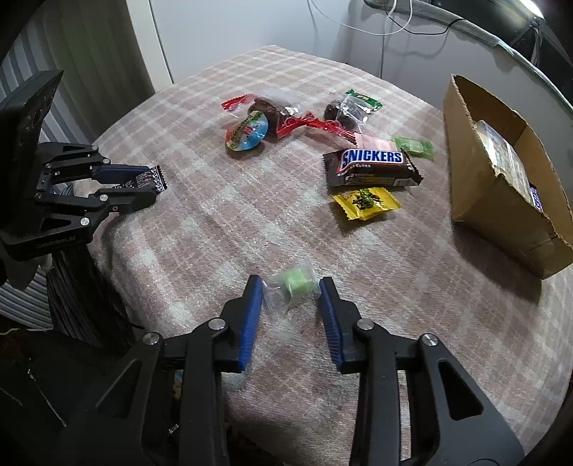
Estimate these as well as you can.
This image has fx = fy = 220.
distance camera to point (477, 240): 134 mm.
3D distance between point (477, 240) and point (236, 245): 191 mm.
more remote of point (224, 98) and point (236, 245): Point (224, 98).
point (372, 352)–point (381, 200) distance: 110 mm.
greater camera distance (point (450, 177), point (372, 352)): Point (450, 177).
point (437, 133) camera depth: 204 mm.
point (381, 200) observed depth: 145 mm.
